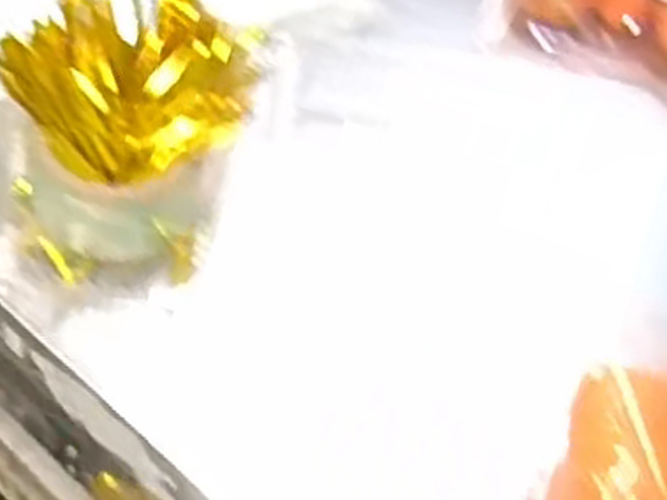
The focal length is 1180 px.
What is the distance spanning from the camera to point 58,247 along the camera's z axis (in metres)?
0.585

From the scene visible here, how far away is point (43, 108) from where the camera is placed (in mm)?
559

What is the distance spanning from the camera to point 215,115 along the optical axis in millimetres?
568

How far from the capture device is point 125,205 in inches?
22.15

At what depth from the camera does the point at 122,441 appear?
565mm

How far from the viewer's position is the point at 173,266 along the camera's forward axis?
607 millimetres

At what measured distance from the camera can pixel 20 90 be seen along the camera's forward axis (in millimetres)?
553

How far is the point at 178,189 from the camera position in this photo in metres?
0.571
